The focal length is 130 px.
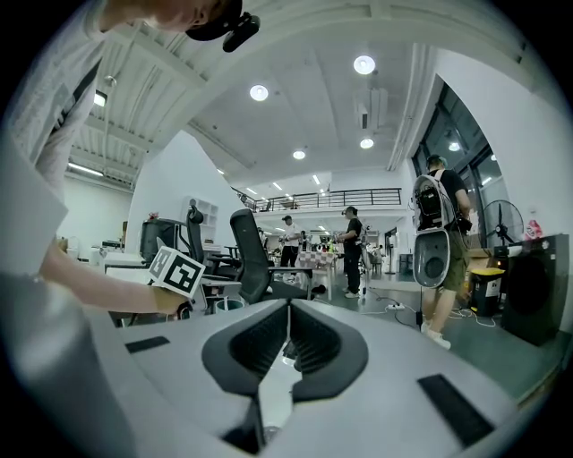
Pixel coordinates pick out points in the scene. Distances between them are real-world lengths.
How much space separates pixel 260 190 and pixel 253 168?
135.0 centimetres

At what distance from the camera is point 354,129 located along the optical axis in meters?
4.24

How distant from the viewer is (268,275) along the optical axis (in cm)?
74.6

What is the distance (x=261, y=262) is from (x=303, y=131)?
5.90 meters

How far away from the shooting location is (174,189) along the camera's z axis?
2.45 metres

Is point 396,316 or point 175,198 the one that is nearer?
point 396,316

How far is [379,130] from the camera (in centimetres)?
375.6

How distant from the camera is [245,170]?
7017mm

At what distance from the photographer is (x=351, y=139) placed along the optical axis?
4.75m

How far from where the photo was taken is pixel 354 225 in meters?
2.18

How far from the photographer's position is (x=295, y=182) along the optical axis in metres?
6.86

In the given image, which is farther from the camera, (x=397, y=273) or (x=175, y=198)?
(x=397, y=273)

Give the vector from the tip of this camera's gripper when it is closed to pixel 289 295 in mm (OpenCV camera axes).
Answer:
(8, 393, 796)

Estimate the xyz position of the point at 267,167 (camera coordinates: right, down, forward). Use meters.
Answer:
(-1.204, -3.513, 6.885)

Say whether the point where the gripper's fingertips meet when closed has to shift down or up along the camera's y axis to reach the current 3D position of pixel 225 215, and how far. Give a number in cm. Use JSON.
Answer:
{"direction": "up", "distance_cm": 57.9}

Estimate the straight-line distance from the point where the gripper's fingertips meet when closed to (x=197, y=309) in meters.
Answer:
0.21

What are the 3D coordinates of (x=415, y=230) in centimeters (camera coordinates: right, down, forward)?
(438.2, -7.1, 368.9)

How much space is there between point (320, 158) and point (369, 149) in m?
2.27

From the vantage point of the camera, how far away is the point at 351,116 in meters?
3.76

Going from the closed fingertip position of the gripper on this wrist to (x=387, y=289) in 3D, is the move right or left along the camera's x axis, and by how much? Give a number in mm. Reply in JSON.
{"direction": "right", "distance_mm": 2089}

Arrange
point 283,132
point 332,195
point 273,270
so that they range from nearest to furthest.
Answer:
point 273,270 < point 283,132 < point 332,195

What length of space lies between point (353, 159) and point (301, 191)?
3018mm

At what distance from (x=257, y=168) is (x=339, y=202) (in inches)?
188.74

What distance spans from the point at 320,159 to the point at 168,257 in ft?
22.81

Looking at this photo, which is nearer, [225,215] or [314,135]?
[225,215]

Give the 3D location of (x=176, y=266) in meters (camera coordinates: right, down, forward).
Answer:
(-0.188, 0.056, 0.184)

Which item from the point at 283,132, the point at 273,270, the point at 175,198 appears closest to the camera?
the point at 273,270
